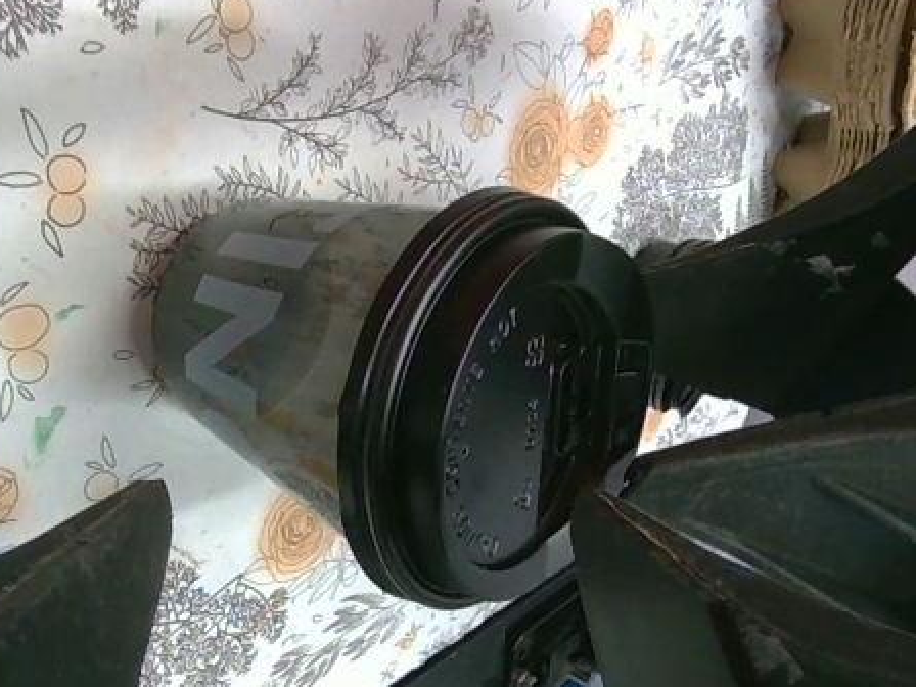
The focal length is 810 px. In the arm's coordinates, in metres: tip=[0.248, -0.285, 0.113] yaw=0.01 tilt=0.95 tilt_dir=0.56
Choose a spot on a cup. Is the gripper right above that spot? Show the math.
Cup: at (432, 373)
Going straight down, the gripper lands at: (371, 503)
Error right in the image ≈ 0.005 m
Error up in the image ≈ 0.027 m
Image right, in the arm's axes = (cos(yaw), sin(yaw)) = (cos(0.01), sin(0.01)) = (1.000, 0.010)
Image up, in the arm's axes = (-sin(yaw), cos(yaw)) = (-0.010, 1.000)
Move = error right × image right + error up × image up = 0.005 × (1.000, 0.010) + 0.027 × (-0.010, 1.000) = (0.005, 0.027) m
Target = tip + move = (0.248, -0.285) + (0.005, 0.027) = (0.253, -0.258) m
Distance to move = √(0.005² + 0.027²) = 0.027 m
Lined up (within 0.02 m)? 0.027 ≥ 0.02, so no
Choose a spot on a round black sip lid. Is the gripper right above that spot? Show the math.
Round black sip lid: at (497, 389)
Going straight down, the gripper lands at: (371, 503)
Error right in the image ≈ 0.019 m
Error up in the image ≈ 0.021 m
Image right, in the arm's axes = (cos(yaw), sin(yaw)) = (cos(0.01), sin(0.01)) = (1.000, 0.010)
Image up, in the arm's axes = (-sin(yaw), cos(yaw)) = (-0.010, 1.000)
Move = error right × image right + error up × image up = 0.019 × (1.000, 0.010) + 0.021 × (-0.010, 1.000) = (0.019, 0.021) m
Target = tip + move = (0.248, -0.285) + (0.019, 0.021) = (0.267, -0.264) m
Distance to move = √(0.019² + 0.021²) = 0.028 m
Lined up (within 0.02 m)? 0.028 ≥ 0.02, so no
